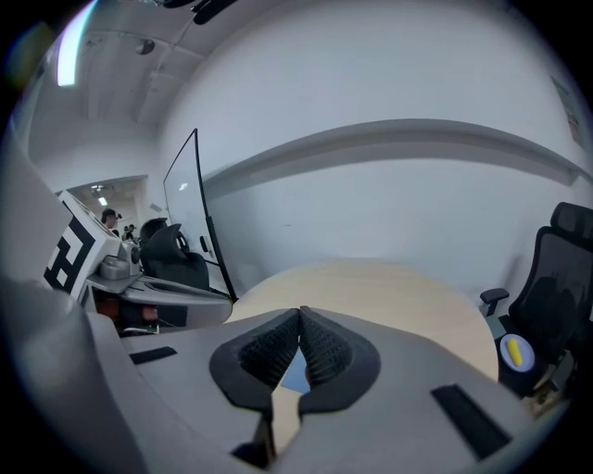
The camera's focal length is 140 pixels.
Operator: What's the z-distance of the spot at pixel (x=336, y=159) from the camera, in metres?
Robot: Its depth is about 0.754 m.
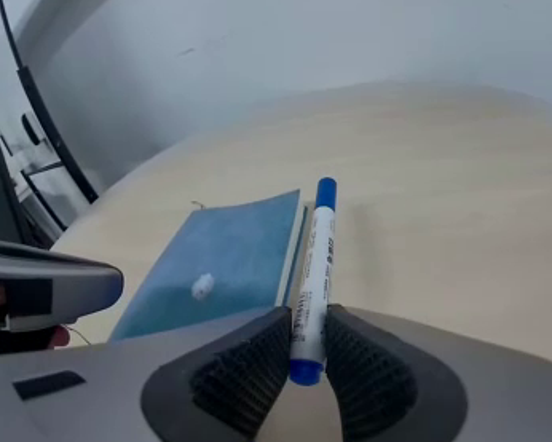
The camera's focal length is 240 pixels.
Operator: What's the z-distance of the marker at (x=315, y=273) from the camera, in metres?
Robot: Its depth is about 0.132 m.
